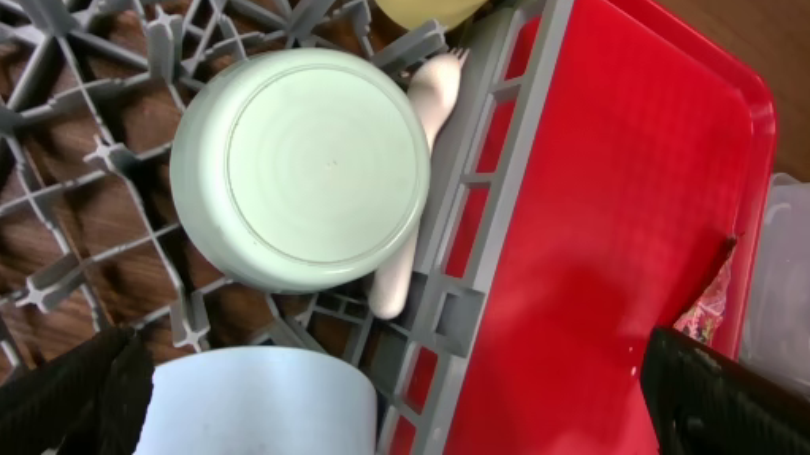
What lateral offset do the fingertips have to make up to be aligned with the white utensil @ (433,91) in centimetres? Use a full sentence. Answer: The off-center distance of the white utensil @ (433,91) from the gripper centerline is 2.1 cm to the right.
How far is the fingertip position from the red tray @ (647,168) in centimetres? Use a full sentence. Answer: Distance from the claw tips to the red tray @ (647,168) is estimated at 37.6 cm.
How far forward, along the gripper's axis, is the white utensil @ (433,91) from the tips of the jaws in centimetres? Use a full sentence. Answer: Measured along the approach axis, the fingertips are short of the white utensil @ (433,91) by 21.5 cm.
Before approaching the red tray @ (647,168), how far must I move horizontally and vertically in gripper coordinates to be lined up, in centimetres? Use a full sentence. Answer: To center the red tray @ (647,168) on the tool axis, the gripper moves 20.1 cm to the right and 10.6 cm down.
